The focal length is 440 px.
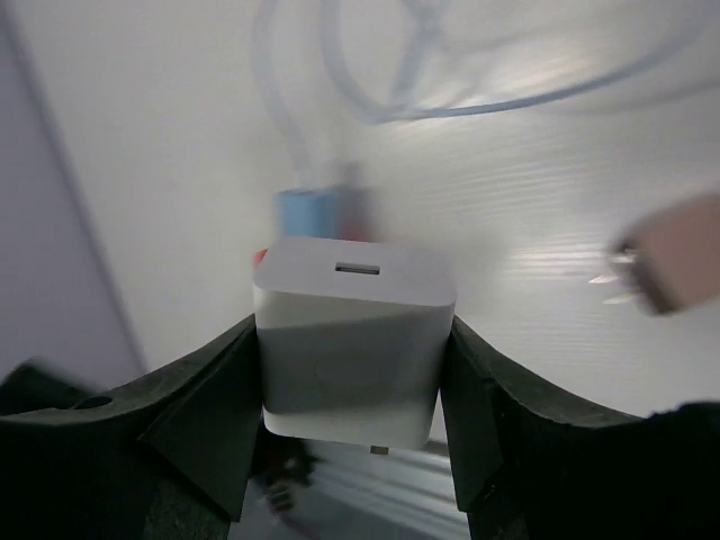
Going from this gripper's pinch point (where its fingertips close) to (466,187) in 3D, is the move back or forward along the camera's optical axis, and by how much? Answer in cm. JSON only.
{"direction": "forward", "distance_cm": 11.3}

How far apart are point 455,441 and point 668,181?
164 millimetres

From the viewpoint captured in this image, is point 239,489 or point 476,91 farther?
point 476,91

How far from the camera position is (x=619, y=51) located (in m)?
0.197

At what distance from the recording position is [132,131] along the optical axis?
46.6cm

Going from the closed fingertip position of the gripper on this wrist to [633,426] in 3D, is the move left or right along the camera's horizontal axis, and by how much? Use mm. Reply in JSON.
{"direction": "right", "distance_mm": 30}

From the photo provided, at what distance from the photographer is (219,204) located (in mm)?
416

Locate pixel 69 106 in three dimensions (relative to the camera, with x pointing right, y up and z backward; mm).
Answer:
(-364, 196, -531)

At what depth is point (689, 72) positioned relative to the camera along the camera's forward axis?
18.5 centimetres

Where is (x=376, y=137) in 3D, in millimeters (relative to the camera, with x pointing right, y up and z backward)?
(5, 85, -289)

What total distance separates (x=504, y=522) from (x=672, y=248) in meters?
0.186

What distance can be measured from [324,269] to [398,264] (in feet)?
0.069

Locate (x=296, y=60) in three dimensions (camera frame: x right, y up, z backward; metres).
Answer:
(-0.050, 0.144, -0.306)

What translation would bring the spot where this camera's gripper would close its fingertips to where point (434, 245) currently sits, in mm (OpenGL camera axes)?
(48, 33, -140)

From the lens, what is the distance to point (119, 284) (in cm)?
62.3

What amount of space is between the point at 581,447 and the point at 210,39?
39.2cm

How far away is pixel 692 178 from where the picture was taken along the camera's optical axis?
0.645ft

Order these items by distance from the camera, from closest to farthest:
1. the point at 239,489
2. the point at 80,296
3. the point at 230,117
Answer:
1. the point at 239,489
2. the point at 230,117
3. the point at 80,296

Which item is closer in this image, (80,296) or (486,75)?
(486,75)

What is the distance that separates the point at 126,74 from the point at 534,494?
511 mm

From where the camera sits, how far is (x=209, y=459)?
0.320 ft

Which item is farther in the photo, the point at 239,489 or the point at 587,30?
the point at 587,30

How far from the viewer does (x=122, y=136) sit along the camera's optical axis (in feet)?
1.584

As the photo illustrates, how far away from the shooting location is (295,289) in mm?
109

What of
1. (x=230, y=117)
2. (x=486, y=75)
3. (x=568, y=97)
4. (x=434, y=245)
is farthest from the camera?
(x=230, y=117)

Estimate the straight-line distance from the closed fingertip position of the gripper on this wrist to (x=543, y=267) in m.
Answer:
0.147

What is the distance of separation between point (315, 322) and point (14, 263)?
72.2cm
